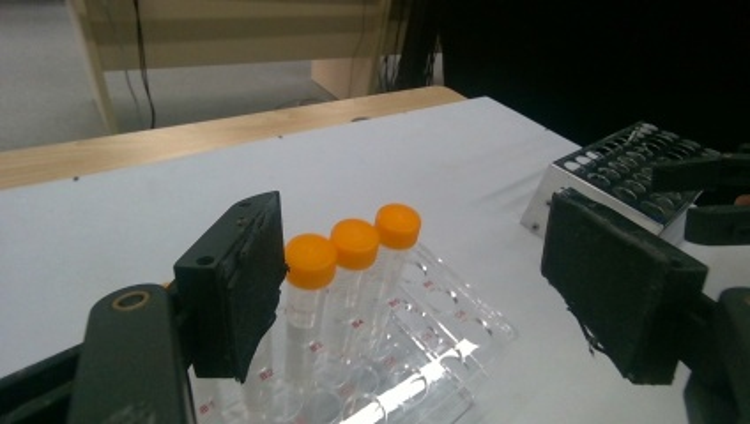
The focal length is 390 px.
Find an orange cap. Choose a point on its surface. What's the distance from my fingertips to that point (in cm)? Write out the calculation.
Where the fingertips would meet: at (408, 218), depth: about 11.2 cm
Orange cap: at (354, 239), depth: about 15.8 cm
Forward = object depth - fingertip depth = 15.8 - 11.2 = 4.6 cm
Right of the fingertips: about -1.8 cm
Down from the fingertips: about 0.9 cm
Distance = sqrt(forward^2 + right^2 + down^2) = sqrt(4.6^2 + (-1.8)^2 + 0.9^2) = 5.0 cm
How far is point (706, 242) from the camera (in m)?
0.218
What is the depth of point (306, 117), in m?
0.545
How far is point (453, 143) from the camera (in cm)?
51.2
